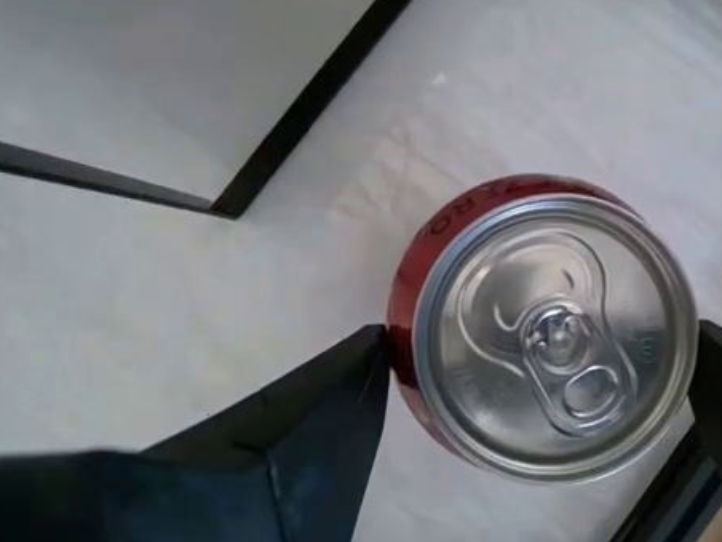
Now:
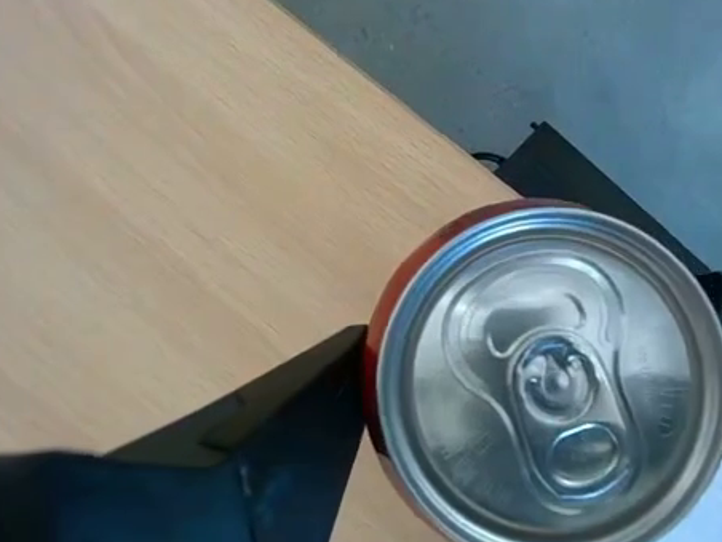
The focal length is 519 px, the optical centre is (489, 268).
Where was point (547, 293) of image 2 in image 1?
moved
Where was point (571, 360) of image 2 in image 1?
moved
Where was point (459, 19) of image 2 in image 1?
out of view
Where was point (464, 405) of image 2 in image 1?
moved
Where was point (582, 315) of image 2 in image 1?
moved
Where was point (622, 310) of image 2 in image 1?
moved
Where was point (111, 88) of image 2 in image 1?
out of view
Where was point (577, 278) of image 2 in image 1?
moved
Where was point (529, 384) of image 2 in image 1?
moved
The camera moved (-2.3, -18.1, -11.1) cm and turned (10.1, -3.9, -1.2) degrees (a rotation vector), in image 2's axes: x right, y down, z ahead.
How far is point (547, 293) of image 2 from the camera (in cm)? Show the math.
Match in image 1: it moved, so can't triangulate
Depth ≈ 8.2 cm
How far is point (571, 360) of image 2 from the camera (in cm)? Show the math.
Match in image 1: it moved, so can't triangulate
Depth ≈ 8.2 cm
